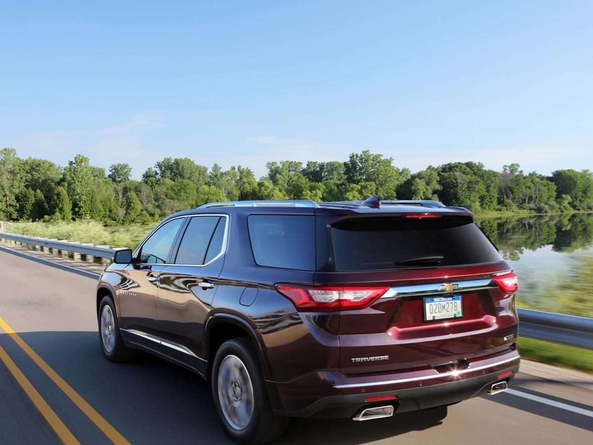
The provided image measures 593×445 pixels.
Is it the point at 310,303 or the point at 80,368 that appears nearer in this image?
the point at 310,303

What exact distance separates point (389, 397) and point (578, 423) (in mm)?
1923

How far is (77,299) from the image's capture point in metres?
11.7

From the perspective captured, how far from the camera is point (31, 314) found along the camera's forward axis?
9.93m

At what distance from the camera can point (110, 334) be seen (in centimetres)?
675

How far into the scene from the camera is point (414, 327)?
148 inches

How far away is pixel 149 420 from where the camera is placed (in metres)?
4.73

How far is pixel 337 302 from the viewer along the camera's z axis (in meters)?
3.61

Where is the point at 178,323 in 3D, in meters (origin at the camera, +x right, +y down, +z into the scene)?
(-1.05, 0.90, 5.12)

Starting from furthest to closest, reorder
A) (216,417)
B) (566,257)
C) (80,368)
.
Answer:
(566,257) > (80,368) > (216,417)

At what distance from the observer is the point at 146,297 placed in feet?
19.0

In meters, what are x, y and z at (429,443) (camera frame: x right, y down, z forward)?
(0.95, 1.59, 4.23)

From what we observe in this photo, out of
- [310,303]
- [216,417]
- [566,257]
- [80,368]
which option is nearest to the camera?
[310,303]

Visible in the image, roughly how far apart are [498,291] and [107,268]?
15.2 ft

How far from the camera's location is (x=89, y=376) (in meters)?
6.08

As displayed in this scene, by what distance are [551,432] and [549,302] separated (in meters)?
4.50

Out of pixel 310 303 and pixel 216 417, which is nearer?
pixel 310 303

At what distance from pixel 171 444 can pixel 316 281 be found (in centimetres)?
173

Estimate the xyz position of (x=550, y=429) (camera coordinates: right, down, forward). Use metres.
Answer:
(1.91, 1.56, 4.50)

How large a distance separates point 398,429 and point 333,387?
1.22 metres

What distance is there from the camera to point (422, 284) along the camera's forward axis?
150 inches

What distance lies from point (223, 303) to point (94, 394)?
78.4 inches

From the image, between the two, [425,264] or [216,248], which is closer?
[425,264]
